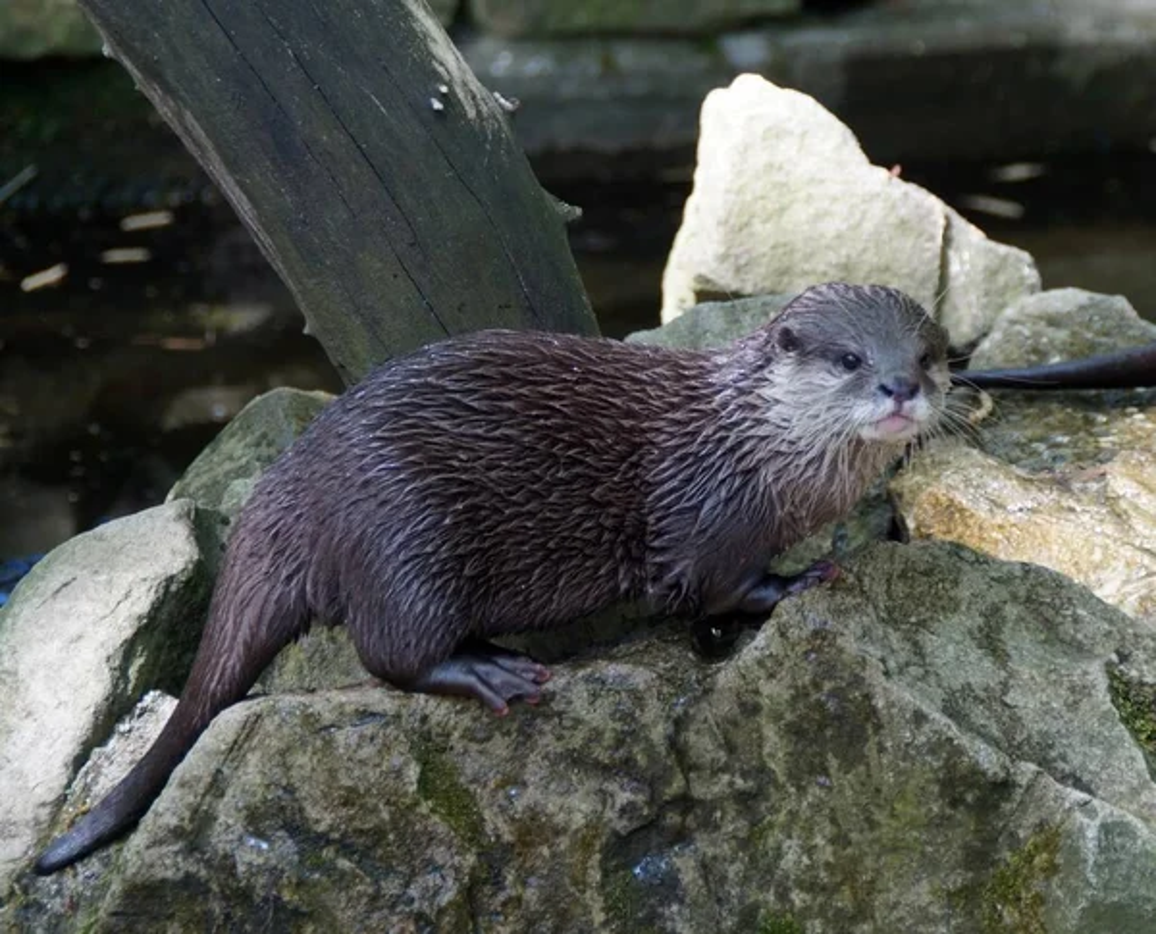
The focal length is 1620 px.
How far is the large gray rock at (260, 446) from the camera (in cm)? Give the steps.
Edges: (165, 501), (333, 396)
Real size ≈ 35.7 cm
Size in pixels = √((333 - 165)² + (501 - 396)²) = 198 px
Depth = focal length × real size / size in pixels = 1620 × 35.7 / 198 = 292.1 cm
